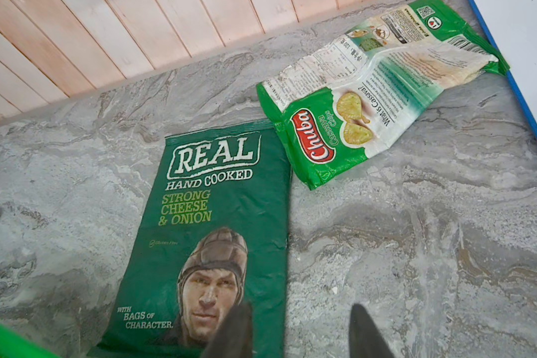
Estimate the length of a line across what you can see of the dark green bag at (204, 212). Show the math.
True span: about 25.0 cm
Endpoints: (189, 356), (213, 129)
Span in pixels = sqrt((213 - 189)^2 + (356 - 129)^2) = 228 px
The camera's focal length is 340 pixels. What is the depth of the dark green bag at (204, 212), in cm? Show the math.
Distance = focal length * true span / span in pixels = 340 * 25.0 / 228 = 37.3 cm
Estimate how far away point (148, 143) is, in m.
0.510
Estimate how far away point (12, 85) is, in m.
0.663
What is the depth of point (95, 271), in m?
0.412
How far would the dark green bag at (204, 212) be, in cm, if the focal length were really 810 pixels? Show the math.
Distance = focal length * true span / span in pixels = 810 * 25.0 / 228 = 88.8 cm
